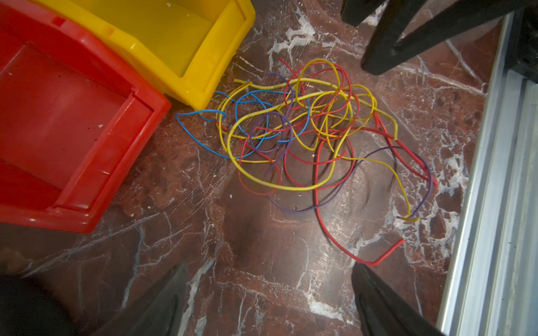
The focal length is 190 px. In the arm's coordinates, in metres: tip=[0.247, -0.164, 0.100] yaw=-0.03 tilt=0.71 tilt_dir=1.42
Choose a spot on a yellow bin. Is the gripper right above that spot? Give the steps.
Yellow bin: at (178, 39)
Spot straight below the gripper: (259, 244)
Gap right in the image ≈ -0.093 m
Gap up in the image ≈ 0.209 m
Image right, in the arm's axes = (cos(yaw), sin(yaw)) = (cos(-0.03), sin(-0.03)) = (1.000, -0.030)
Image up, in the arm's axes = (-sin(yaw), cos(yaw)) = (0.030, 1.000)
Move = gap right × image right + gap up × image up = -0.093 × (1.000, -0.030) + 0.209 × (0.030, 1.000) = (-0.087, 0.212) m
Goal = tip + move = (0.247, -0.164) + (-0.087, 0.212) = (0.160, 0.048) m
Length of the move = √((-0.087)² + 0.212²) = 0.229 m
Lined up (within 0.02 m)? 0.229 ≥ 0.02, so no
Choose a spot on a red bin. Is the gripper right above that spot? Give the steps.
Red bin: at (83, 112)
Spot straight below the gripper: (259, 244)
Gap right in the image ≈ -0.177 m
Gap up in the image ≈ 0.121 m
Image right, in the arm's axes = (cos(yaw), sin(yaw)) = (cos(-0.03), sin(-0.03)) = (1.000, -0.030)
Image up, in the arm's axes = (-sin(yaw), cos(yaw)) = (0.030, 1.000)
Move = gap right × image right + gap up × image up = -0.177 × (1.000, -0.030) + 0.121 × (0.030, 1.000) = (-0.173, 0.126) m
Goal = tip + move = (0.247, -0.164) + (-0.173, 0.126) = (0.074, -0.038) m
Length of the move = √((-0.173)² + 0.126²) = 0.214 m
Lined up (within 0.02 m)? 0.214 ≥ 0.02, so no
